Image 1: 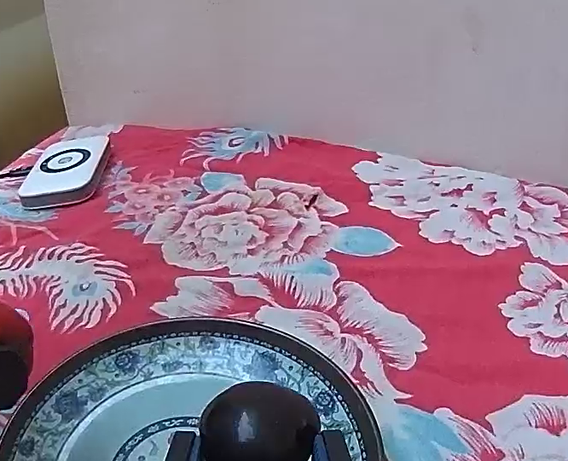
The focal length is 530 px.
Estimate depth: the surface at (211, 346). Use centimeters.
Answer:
22.6
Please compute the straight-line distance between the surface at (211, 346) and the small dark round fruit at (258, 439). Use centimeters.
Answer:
12.2
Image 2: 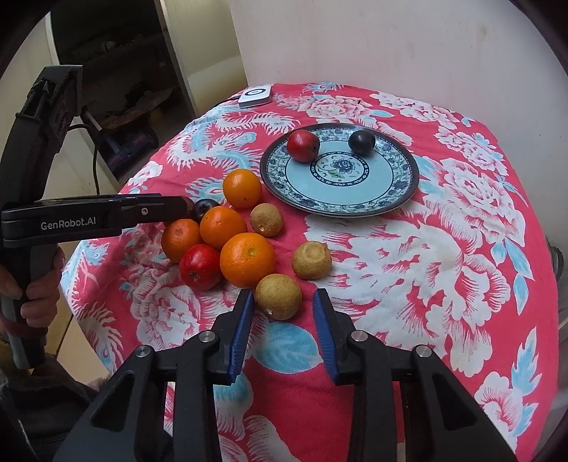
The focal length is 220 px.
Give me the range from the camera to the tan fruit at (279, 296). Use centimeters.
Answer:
11.0
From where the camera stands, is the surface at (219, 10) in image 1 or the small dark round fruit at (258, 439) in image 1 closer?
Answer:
small dark round fruit at (258, 439) in image 1
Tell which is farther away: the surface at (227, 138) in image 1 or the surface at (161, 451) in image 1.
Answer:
surface at (227, 138) in image 1
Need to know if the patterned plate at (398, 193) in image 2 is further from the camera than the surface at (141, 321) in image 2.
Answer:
Yes.
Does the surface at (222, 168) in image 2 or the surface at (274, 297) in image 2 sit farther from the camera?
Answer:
surface at (222, 168) in image 2
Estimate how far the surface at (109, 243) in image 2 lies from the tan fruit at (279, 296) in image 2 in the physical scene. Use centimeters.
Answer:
21.3
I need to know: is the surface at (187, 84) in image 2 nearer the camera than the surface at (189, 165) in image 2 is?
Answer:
No.
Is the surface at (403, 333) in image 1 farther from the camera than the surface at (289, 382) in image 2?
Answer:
Yes.
